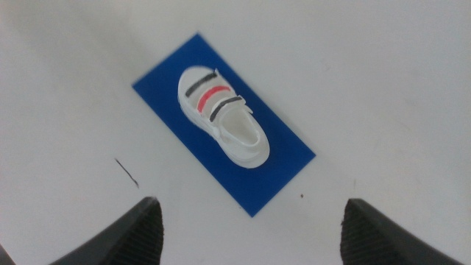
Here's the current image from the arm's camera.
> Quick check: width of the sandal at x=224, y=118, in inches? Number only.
2.0
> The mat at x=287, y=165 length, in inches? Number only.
7.7
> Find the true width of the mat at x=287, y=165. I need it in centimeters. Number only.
9.9
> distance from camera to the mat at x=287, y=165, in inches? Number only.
14.6
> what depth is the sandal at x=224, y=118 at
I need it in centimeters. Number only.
33.2
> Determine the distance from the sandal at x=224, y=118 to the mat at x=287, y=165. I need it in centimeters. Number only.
9.3
